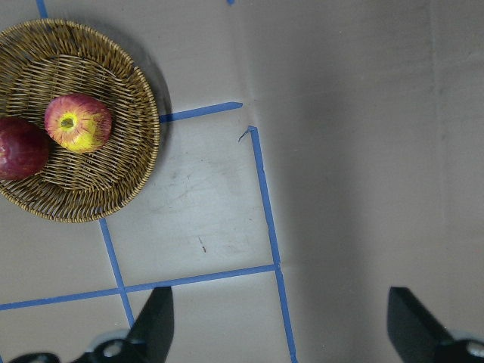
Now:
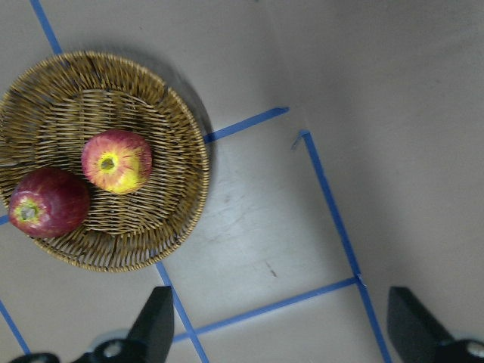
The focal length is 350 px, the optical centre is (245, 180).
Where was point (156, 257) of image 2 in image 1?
[99, 215]
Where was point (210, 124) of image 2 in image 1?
[170, 106]
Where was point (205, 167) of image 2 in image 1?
[155, 142]
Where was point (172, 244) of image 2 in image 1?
[115, 206]
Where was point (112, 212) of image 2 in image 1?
[68, 168]
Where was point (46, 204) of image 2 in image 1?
[5, 148]
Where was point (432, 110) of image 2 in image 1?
[363, 131]
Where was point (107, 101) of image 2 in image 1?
[81, 68]
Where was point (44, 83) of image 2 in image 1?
[26, 41]
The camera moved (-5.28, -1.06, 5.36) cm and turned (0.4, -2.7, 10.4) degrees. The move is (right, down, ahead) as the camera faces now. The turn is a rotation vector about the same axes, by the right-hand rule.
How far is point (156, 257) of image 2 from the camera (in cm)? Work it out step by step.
Same point in image 1: (99, 215)
Lens distortion: small
Corrected for the turn = (99, 215) rotated by (-0.4, 2.7, -10.4) degrees = (127, 241)
Shift in x = 127 − 156 = -29 px
Pixels from centre = 127 − 245 = -118 px
Depth = (focal length × move right − pixels from centre × move ahead) ÷ shift = (350 × (-5.28) − (-118) × 5.36) ÷ (-29) = (-1848 − (-632.48)) ÷ (-29) = -1215.52 ÷ (-29) = 41.9 cm
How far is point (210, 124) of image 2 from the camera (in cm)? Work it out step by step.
Same point in image 1: (170, 106)
Lens distortion: small
Corrected for the turn = (170, 106) rotated by (-0.4, 2.7, -10.4) degrees = (175, 122)
Shift in x = 175 − 210 = -35 px
Pixels from centre = 175 − 245 = -70 px
Depth = (focal length × move right − pixels from centre × move ahead) ÷ shift = (350 × (-5.28) − (-70) × 5.36) ÷ (-35) = (-1848 − (-375.2)) ÷ (-35) = -1472.8 ÷ (-35) = 42.1 cm
